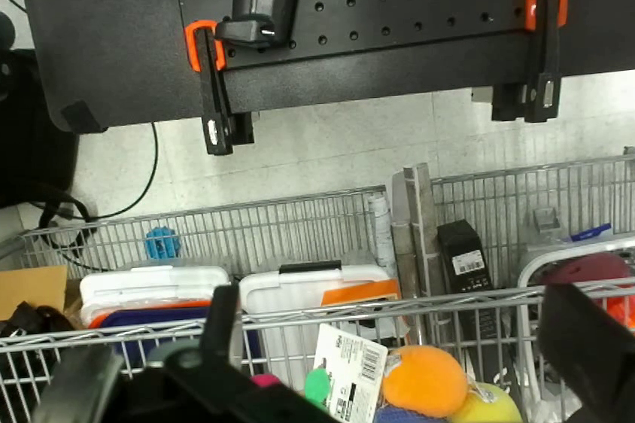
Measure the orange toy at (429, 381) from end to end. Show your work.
True size ≈ 7.7 cm
Edges: (388, 373), (467, 389)
Size in pixels = √((467 - 388)² + (389 - 373)²) = 81 px
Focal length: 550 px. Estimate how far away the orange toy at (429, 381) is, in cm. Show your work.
Depth = focal length · true size / size in pixels = 550 · 7.7 / 81 = 52.3 cm
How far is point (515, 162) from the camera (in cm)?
123.3
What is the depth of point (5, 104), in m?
1.031
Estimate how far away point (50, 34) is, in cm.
47.8
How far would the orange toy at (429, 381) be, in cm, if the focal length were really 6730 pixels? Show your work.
Depth = focal length · true size / size in pixels = 6730 · 7.7 / 81 = 639.8 cm
